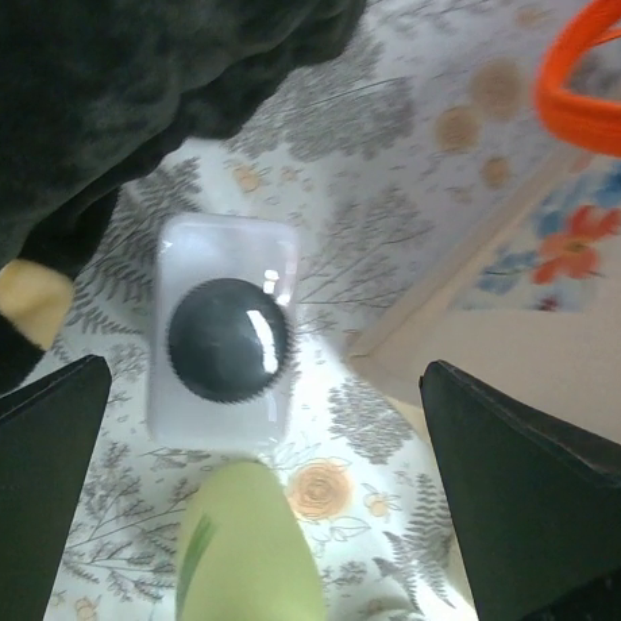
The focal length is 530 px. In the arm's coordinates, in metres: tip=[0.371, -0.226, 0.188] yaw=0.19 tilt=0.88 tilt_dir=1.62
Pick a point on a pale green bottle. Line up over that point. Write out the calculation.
Pale green bottle: pixel (246, 566)
Spot straight below the gripper: (258, 369)
Error right in the picture ≈ 0.006 m (measured parallel to the ground, though from here the point appears left of the landing spot)
Error up in the picture ≈ -0.092 m
Picture right, in the arm's axes = (cos(yaw), sin(yaw)) = (cos(0.19), sin(0.19)) = (0.982, 0.189)
Picture up, in the arm's axes = (-sin(yaw), cos(yaw)) = (-0.189, 0.982)
Move = error right · picture right + error up · picture up = 0.006 · (0.982, 0.189) + (-0.092) · (-0.189, 0.982) = (0.023, -0.089) m
Target = tip + move = (0.371, -0.226) + (0.023, -0.089) = (0.394, -0.315) m
Length of the move = √(0.023² + (-0.089)²) = 0.092 m
Lined up before moving (within 0.02 m)? 0.092 ≥ 0.02, so no
